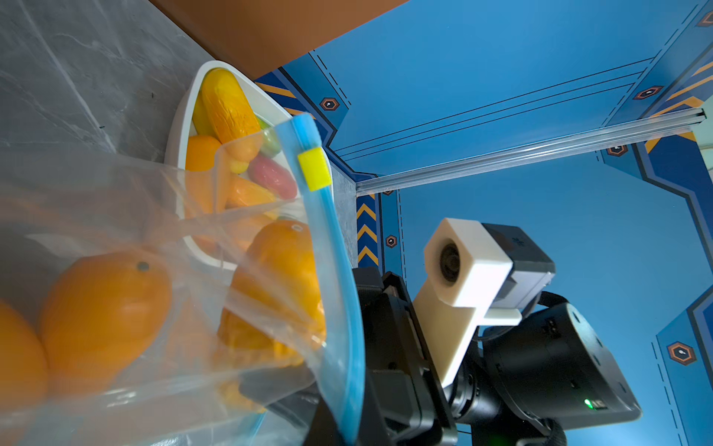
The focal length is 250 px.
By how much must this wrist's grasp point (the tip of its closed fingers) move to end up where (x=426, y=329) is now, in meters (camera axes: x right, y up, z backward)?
(0.049, -0.016, -0.065)

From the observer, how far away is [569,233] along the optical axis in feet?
2.368

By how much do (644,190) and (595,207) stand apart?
0.358ft

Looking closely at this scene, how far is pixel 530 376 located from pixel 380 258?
2.648ft

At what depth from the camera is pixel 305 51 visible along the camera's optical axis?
459 millimetres

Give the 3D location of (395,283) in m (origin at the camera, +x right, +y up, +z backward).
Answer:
(0.036, -0.047, -0.193)

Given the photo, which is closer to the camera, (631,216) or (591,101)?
(591,101)

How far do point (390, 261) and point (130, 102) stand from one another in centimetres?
81.4

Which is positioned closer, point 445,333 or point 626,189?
point 445,333

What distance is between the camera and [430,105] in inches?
24.02

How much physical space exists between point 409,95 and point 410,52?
113 mm

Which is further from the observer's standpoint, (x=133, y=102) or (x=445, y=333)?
(x=133, y=102)

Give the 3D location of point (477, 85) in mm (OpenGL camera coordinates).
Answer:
(286, 279, -556)

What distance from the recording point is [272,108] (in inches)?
17.88

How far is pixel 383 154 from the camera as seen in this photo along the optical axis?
81.9cm

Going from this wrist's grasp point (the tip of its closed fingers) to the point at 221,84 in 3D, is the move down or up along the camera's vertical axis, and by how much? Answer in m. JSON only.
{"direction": "up", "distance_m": 0.218}

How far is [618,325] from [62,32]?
45.46 inches

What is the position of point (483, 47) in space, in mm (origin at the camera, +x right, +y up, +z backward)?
(253, 301, -468)

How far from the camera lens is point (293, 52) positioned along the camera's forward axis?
0.460m

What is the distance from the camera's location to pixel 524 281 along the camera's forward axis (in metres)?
0.112

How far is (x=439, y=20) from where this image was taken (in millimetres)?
417

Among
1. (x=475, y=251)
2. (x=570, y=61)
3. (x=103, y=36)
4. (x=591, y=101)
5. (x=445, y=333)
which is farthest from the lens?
(x=591, y=101)

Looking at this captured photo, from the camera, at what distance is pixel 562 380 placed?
0.474ft

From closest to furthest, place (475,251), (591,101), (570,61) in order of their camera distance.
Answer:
(475,251), (570,61), (591,101)

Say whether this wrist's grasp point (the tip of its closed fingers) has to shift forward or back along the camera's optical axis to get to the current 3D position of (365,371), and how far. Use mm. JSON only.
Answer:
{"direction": "back", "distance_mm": 17}

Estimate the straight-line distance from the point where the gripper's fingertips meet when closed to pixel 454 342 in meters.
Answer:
0.071

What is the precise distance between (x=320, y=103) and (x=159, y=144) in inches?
13.94
